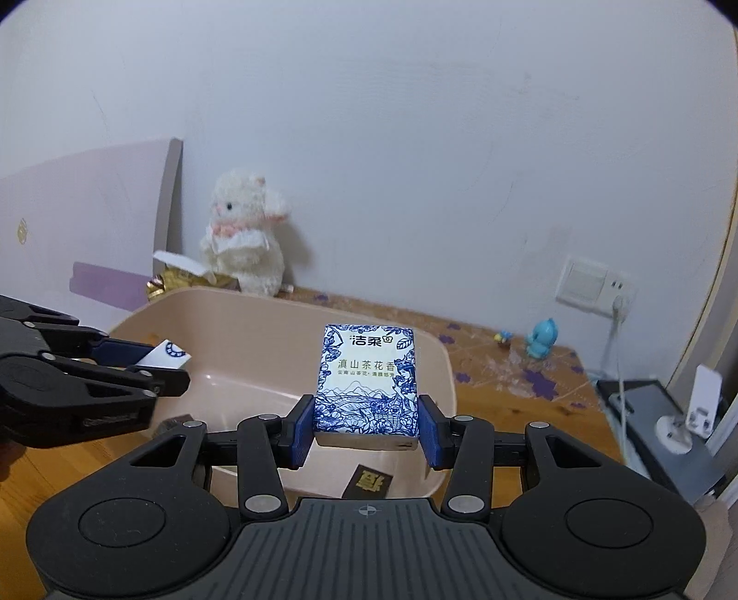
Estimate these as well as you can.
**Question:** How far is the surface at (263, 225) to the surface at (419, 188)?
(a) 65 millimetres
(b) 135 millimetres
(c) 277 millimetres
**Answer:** (c)

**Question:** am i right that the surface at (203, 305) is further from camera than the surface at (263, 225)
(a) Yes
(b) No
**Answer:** (b)

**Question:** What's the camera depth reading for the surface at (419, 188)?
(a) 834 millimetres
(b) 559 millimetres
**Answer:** (b)

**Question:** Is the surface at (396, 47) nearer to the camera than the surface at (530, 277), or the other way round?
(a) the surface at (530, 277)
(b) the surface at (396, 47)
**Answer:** (b)

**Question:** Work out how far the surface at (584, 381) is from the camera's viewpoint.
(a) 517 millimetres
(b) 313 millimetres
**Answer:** (a)

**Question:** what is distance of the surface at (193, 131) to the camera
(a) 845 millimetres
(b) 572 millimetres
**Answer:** (b)

